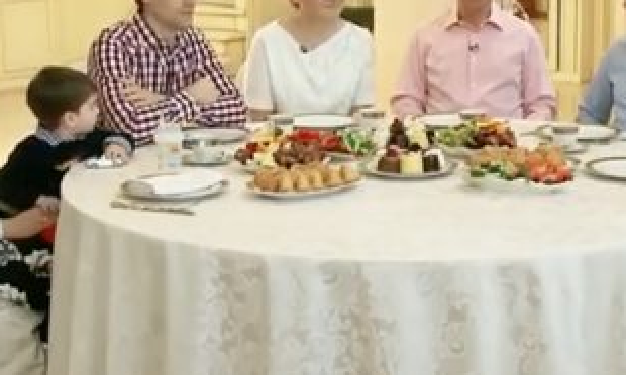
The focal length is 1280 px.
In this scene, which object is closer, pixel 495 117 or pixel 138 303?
pixel 138 303

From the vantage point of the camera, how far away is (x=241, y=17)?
9934mm

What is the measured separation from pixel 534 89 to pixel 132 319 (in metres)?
1.87

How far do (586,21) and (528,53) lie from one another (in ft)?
18.3

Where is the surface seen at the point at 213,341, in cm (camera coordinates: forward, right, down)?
(244, -19, 29)

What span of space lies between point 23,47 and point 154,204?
7.90 meters

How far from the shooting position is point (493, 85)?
3958mm

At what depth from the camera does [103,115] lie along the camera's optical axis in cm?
349

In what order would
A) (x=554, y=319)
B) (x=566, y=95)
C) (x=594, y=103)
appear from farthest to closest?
(x=566, y=95) > (x=594, y=103) > (x=554, y=319)

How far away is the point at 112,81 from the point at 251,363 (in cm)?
132

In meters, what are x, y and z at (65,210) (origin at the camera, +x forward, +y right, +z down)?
(2.77, -0.52, 0.05)

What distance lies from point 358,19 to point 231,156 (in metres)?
4.06

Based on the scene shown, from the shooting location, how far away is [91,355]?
8.81 ft

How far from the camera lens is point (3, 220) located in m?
3.13

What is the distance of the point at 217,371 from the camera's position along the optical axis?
96.8 inches

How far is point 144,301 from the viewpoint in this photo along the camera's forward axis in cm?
252

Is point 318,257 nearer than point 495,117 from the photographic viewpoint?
Yes

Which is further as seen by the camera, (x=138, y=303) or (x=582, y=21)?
(x=582, y=21)

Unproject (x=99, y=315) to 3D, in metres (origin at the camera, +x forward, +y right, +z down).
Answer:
(2.65, -0.43, 0.26)

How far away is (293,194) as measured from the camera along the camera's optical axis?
270cm

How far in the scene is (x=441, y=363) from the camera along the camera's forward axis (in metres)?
2.34

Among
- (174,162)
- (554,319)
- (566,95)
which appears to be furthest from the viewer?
(566,95)

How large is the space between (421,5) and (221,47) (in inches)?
195
